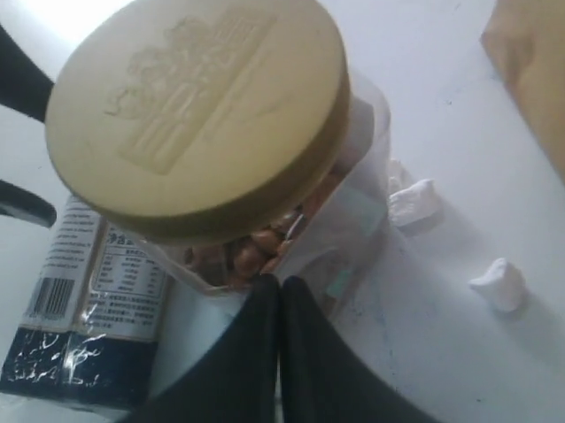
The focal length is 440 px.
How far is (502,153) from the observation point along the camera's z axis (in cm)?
25.0

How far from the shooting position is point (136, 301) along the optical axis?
9.53 inches

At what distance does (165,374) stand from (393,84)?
0.225m

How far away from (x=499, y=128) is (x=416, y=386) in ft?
0.501

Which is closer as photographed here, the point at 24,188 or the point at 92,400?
the point at 92,400

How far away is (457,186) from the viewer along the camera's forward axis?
9.75 inches

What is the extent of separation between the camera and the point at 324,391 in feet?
0.226

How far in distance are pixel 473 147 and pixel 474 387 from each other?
130mm

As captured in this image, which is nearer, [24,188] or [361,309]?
[361,309]

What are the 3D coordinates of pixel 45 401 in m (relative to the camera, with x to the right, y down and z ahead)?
(-0.122, 0.097, 0.230)

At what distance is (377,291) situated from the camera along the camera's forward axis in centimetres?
23.4

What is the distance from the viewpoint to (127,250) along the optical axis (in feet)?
0.842

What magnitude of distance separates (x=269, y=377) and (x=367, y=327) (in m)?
0.164

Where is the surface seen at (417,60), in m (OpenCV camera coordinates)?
(0.091, -0.102, 0.291)

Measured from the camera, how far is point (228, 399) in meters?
0.065

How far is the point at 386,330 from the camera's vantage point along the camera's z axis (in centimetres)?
22.5

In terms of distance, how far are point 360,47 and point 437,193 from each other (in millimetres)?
126

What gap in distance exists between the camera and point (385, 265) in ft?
0.784

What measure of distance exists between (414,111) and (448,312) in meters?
0.126

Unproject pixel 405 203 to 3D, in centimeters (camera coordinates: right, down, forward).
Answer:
(6.9, -0.5, 24.7)

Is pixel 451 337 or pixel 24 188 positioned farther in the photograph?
pixel 24 188
